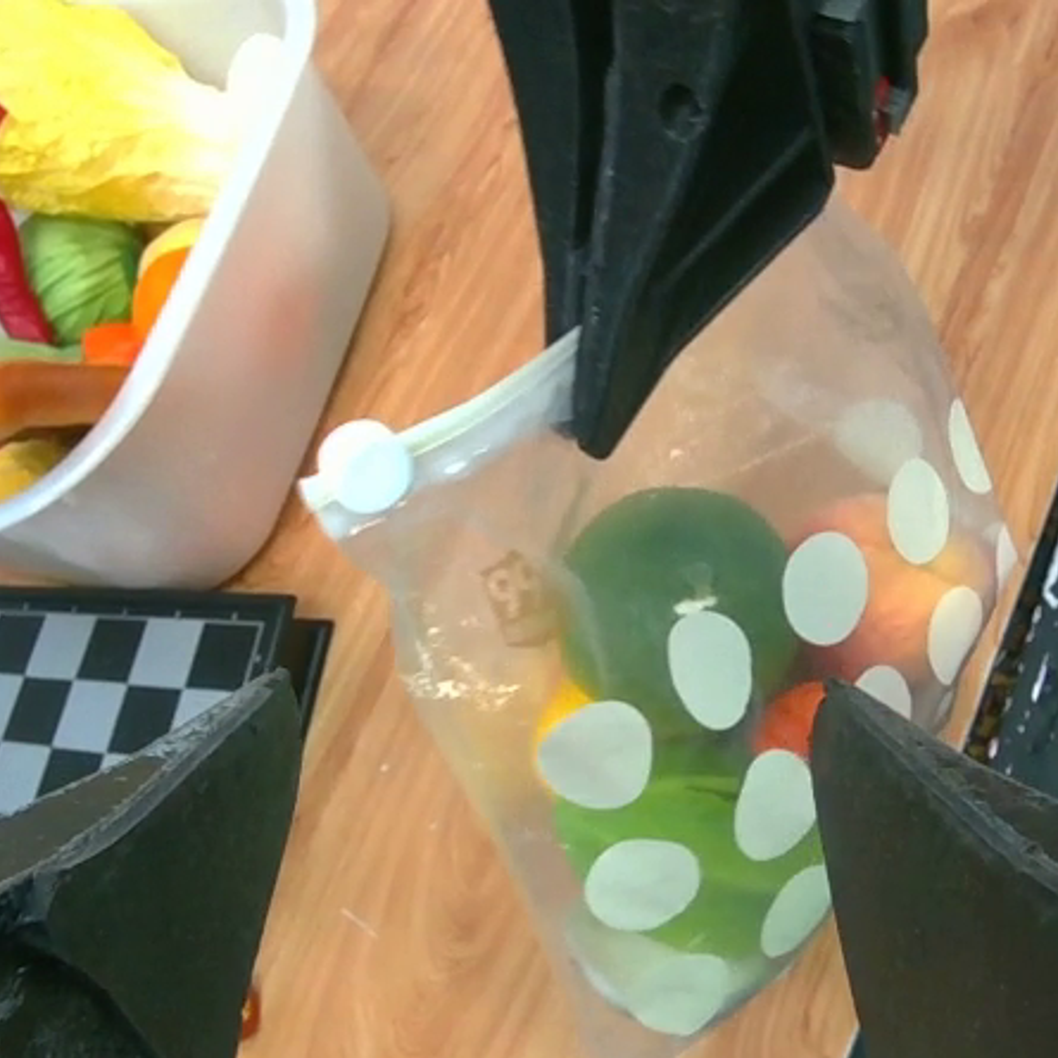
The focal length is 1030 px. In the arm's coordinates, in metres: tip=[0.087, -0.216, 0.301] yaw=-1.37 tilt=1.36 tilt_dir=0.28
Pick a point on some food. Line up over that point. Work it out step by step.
Food: pixel (671, 593)
Where the gripper would land: (744, 869)
Gap right in the image: about -0.004 m
Gap up in the image: about 0.057 m
Image right, in the arm's axes = (cos(yaw), sin(yaw)) = (cos(-1.37), sin(-1.37)) = (0.199, -0.980)
Image up, in the arm's axes = (-sin(yaw), cos(yaw)) = (0.980, 0.199)
Move = gap right * image right + gap up * image up = -0.004 * (0.199, -0.980) + 0.057 * (0.980, 0.199) = (0.055, 0.015) m
Goal = tip + move = (0.087, -0.216) + (0.055, 0.015) = (0.142, -0.201) m
Distance to move = sqrt(0.055^2 + 0.015^2) = 0.057 m
Lined up already (within 0.02 m)? 0.057 >= 0.02, so no
